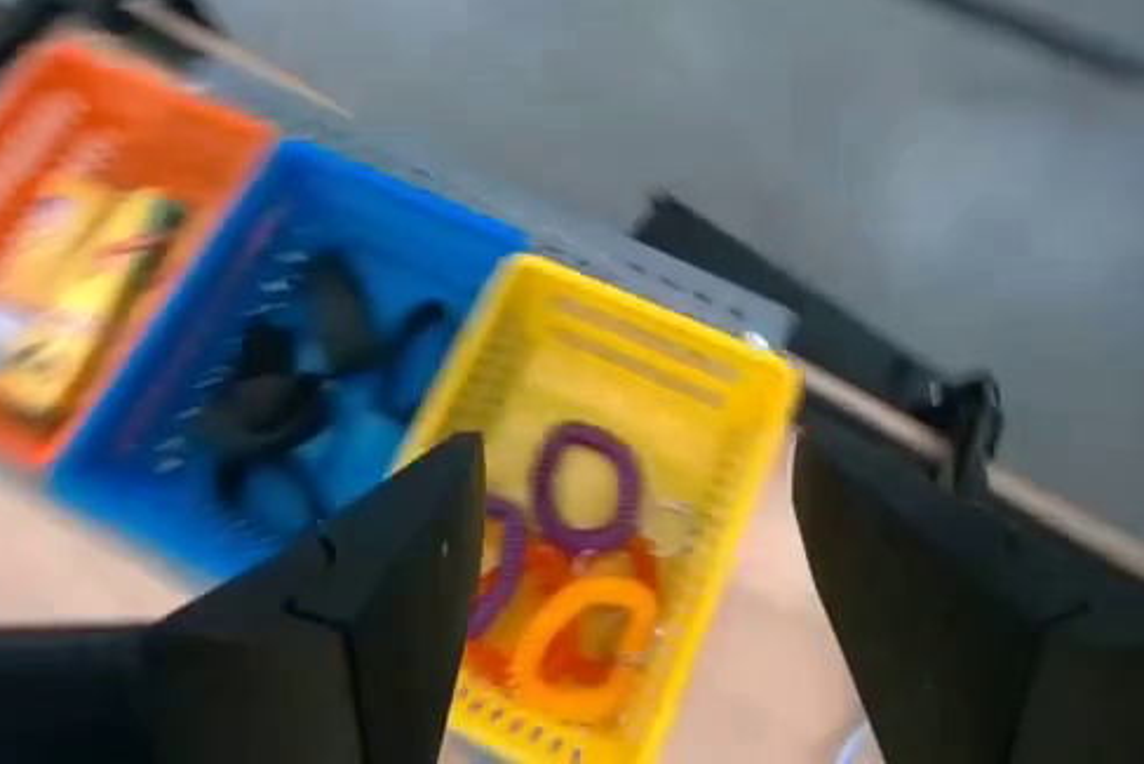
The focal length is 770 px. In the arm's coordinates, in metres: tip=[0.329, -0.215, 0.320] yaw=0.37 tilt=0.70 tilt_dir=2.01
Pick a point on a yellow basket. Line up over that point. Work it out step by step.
Yellow basket: at (616, 504)
Spot straight below the gripper: (631, 556)
Error right in the image: about -0.005 m
Error up in the image: about 0.020 m
Image right, in the arm's axes = (cos(yaw), sin(yaw)) = (cos(0.37), sin(0.37)) = (0.932, 0.362)
Image up, in the arm's axes = (-sin(yaw), cos(yaw)) = (-0.362, 0.932)
Move = error right * image right + error up * image up = -0.005 * (0.932, 0.362) + 0.020 * (-0.362, 0.932) = (-0.012, 0.017) m
Goal = tip + move = (0.329, -0.215) + (-0.012, 0.017) = (0.317, -0.198) m
Length of the move = sqrt((-0.012)^2 + 0.017^2) = 0.021 m
Lined up to begin with (within 0.02 m)? 0.021 >= 0.02, so no
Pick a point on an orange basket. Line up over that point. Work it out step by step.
Orange basket: at (52, 224)
Spot straight below the gripper: (631, 556)
Error right in the image: about -0.245 m
Error up in the image: about 0.132 m
Image right, in the arm's axes = (cos(yaw), sin(yaw)) = (cos(0.37), sin(0.37)) = (0.932, 0.362)
Image up, in the arm's axes = (-sin(yaw), cos(yaw)) = (-0.362, 0.932)
Move = error right * image right + error up * image up = -0.245 * (0.932, 0.362) + 0.132 * (-0.362, 0.932) = (-0.276, 0.034) m
Goal = tip + move = (0.329, -0.215) + (-0.276, 0.034) = (0.053, -0.181) m
Length of the move = sqrt((-0.276)^2 + 0.034^2) = 0.278 m
Lined up to begin with (within 0.02 m)? 0.278 >= 0.02, so no
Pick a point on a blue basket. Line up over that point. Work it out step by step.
Blue basket: at (311, 377)
Spot straight below the gripper: (631, 556)
Error right in the image: about -0.132 m
Error up in the image: about 0.071 m
Image right, in the arm's axes = (cos(yaw), sin(yaw)) = (cos(0.37), sin(0.37)) = (0.932, 0.362)
Image up, in the arm's axes = (-sin(yaw), cos(yaw)) = (-0.362, 0.932)
Move = error right * image right + error up * image up = -0.132 * (0.932, 0.362) + 0.071 * (-0.362, 0.932) = (-0.149, 0.018) m
Goal = tip + move = (0.329, -0.215) + (-0.149, 0.018) = (0.180, -0.197) m
Length of the move = sqrt((-0.149)^2 + 0.018^2) = 0.150 m
Lined up to begin with (within 0.02 m)? 0.150 >= 0.02, so no
